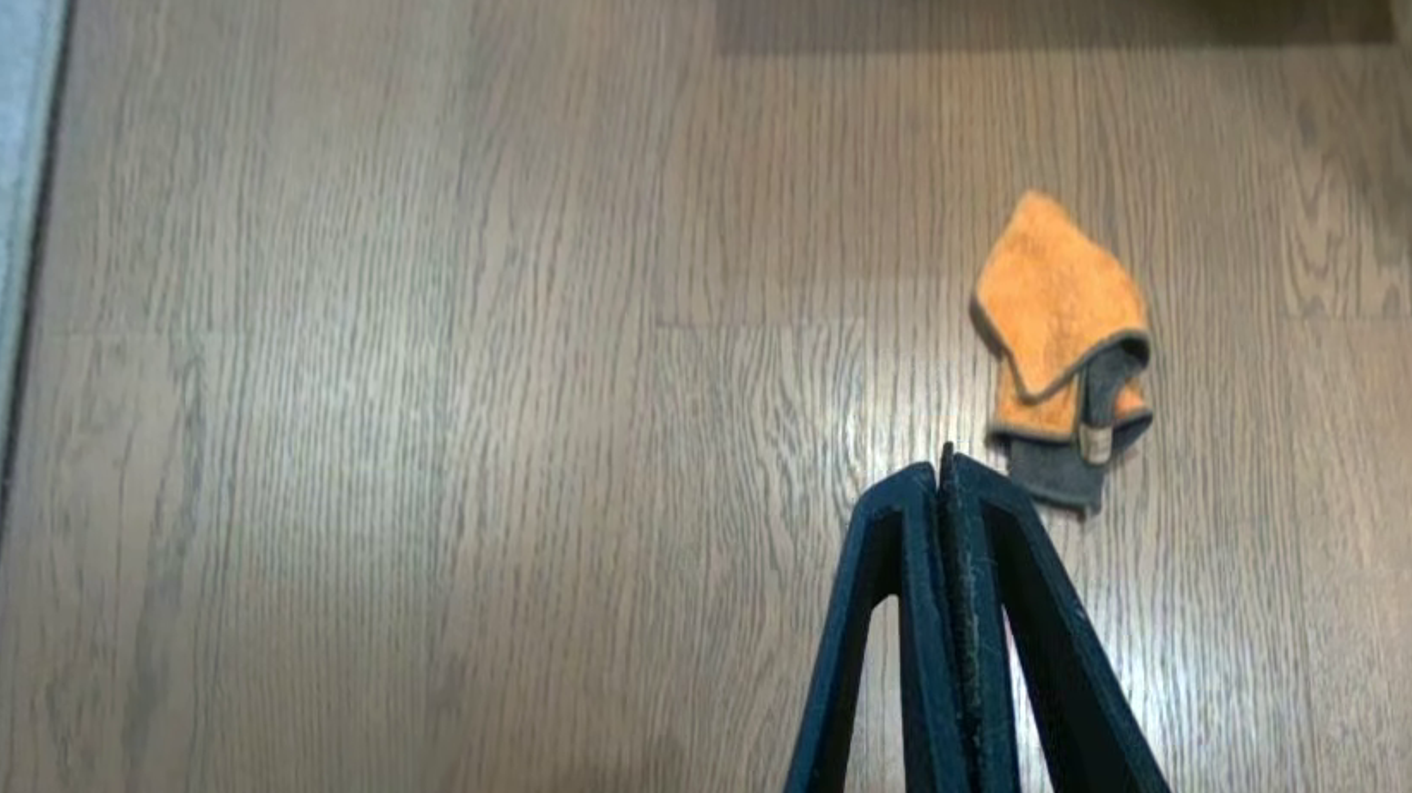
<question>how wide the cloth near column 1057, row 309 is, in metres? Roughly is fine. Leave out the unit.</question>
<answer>0.08</answer>
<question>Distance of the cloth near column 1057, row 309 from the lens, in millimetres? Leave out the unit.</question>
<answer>641</answer>
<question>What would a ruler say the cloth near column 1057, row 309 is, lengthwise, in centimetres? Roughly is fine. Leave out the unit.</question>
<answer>20</answer>
